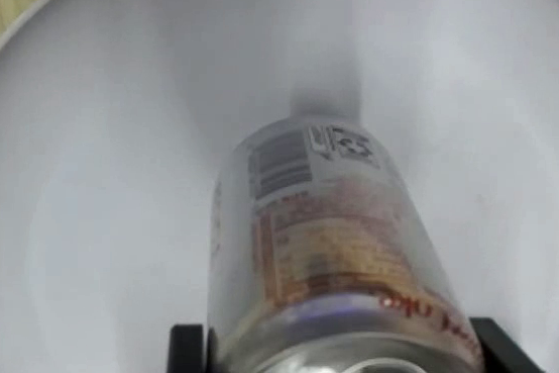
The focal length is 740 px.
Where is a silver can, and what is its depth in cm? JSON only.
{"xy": [345, 341], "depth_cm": 13.0}
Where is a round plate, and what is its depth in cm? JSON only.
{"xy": [219, 30], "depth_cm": 23.5}
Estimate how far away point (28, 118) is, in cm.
25.4
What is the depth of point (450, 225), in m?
0.260
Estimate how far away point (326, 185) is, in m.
0.171
